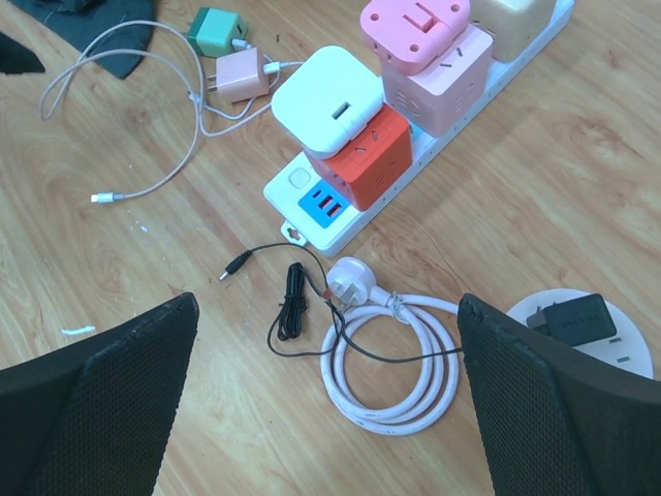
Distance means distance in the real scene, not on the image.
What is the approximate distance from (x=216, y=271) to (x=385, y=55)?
0.735 ft

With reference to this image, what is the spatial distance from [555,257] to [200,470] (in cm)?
32.0

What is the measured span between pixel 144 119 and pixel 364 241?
0.867 feet

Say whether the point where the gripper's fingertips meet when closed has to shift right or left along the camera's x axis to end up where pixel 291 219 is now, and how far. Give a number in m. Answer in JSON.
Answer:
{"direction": "left", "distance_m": 0.029}

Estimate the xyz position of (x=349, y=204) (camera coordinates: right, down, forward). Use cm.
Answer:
(1.5, -3.5, 35.1)

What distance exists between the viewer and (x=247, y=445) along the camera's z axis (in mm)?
346

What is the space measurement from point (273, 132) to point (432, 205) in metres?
0.164

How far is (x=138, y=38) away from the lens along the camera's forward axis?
0.478 metres

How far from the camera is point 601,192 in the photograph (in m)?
0.343

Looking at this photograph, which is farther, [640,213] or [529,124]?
[529,124]

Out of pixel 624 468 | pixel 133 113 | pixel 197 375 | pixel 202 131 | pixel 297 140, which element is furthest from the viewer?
pixel 133 113

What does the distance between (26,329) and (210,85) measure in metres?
0.289

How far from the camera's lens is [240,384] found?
0.360 metres

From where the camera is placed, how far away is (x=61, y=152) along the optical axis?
0.465 m

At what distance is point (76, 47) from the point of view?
1.637 ft

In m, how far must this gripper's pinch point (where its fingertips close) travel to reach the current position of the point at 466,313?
0.045

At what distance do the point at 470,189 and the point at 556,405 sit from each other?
0.307 m

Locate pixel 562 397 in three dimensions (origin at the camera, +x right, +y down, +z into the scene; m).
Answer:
(0.040, 0.026, 0.076)

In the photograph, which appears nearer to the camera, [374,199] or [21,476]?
[21,476]

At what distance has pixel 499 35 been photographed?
1.066 feet

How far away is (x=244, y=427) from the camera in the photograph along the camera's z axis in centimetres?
35.0

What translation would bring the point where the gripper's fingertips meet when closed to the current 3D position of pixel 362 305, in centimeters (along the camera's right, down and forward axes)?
(2.6, 2.6, 19.6)

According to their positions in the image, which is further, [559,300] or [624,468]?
[559,300]

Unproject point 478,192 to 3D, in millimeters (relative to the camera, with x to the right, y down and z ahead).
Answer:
(123, -46, 363)

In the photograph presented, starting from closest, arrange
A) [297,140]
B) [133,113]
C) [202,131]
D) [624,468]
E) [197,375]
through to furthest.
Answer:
[624,468], [297,140], [197,375], [202,131], [133,113]

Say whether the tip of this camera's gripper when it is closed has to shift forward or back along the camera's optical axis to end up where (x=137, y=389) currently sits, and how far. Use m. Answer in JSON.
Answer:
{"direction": "back", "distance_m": 0.042}

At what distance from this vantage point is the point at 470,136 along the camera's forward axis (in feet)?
1.240
